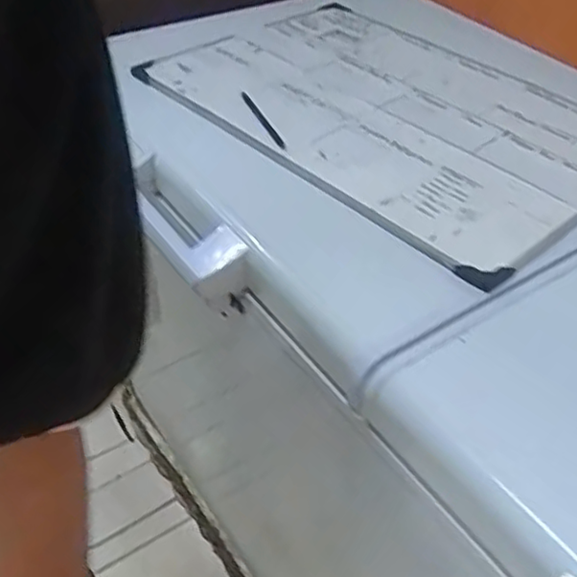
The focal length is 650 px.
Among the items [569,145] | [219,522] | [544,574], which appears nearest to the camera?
[544,574]

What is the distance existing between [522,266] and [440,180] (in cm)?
16.1

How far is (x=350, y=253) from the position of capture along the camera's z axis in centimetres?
65.7

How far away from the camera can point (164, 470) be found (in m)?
1.396

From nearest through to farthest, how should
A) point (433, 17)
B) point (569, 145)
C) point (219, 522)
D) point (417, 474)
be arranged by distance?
point (417, 474)
point (569, 145)
point (433, 17)
point (219, 522)

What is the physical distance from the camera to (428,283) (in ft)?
2.029

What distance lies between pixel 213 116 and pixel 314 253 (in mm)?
260

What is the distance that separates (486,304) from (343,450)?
1.339ft

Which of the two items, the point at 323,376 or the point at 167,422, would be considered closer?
the point at 323,376

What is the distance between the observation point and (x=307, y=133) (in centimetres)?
77.3

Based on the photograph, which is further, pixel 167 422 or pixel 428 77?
pixel 167 422

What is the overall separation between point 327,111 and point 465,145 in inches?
7.00

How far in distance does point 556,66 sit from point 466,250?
46.9 centimetres

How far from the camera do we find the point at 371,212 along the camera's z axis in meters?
0.680

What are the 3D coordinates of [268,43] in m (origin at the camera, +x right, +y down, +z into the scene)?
(-0.028, -0.358, 0.961)

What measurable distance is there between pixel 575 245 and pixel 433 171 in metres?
0.176

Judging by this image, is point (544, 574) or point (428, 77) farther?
point (428, 77)

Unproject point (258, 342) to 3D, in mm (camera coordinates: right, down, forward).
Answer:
(-47, 86, 1036)

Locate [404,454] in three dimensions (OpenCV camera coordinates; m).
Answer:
(0.096, 0.138, 0.531)

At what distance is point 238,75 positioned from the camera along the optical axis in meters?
0.882

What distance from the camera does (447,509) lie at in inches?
19.88

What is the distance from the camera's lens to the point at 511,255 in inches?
24.22

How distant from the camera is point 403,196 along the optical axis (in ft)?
2.277
